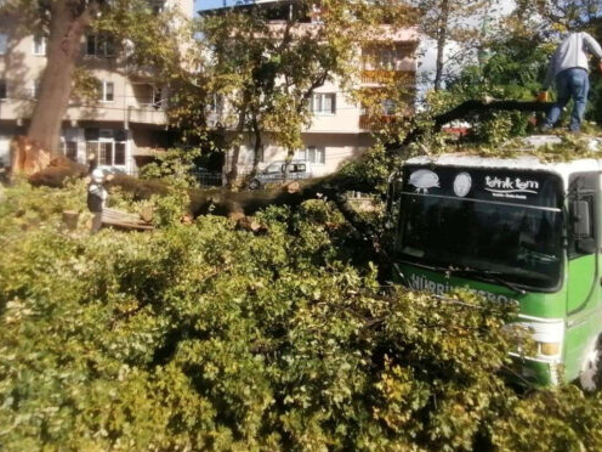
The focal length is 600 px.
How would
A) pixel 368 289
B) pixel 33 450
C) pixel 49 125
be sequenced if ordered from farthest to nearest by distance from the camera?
pixel 49 125, pixel 368 289, pixel 33 450

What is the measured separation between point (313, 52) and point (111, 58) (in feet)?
74.3

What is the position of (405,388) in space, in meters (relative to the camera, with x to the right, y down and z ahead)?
(0.83, 1.28, 4.73)

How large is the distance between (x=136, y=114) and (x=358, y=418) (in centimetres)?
3377

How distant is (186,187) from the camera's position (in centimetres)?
1136

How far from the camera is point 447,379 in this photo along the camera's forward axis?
489 cm

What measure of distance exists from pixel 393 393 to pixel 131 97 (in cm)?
3434

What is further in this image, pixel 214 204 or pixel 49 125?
pixel 49 125

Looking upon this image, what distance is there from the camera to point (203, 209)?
11.5 m

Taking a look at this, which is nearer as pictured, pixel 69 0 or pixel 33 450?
pixel 33 450

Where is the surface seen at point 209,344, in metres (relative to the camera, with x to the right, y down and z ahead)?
(-0.75, 0.98, 5.03)

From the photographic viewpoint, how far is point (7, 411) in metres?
4.40

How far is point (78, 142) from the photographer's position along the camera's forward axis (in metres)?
36.3

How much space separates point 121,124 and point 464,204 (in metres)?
33.4

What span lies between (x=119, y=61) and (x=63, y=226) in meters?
26.6

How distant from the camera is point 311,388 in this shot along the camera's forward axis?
15.8 ft

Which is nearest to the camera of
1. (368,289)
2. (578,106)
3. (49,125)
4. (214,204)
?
(368,289)

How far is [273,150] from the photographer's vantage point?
37849mm

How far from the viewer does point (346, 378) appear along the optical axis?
478cm

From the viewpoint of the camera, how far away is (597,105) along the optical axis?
1997 centimetres

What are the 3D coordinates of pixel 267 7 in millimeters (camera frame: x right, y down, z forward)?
(-1018, -6696, 18513)

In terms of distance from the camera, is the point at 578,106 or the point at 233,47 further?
the point at 233,47

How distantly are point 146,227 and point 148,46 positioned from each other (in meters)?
10.7
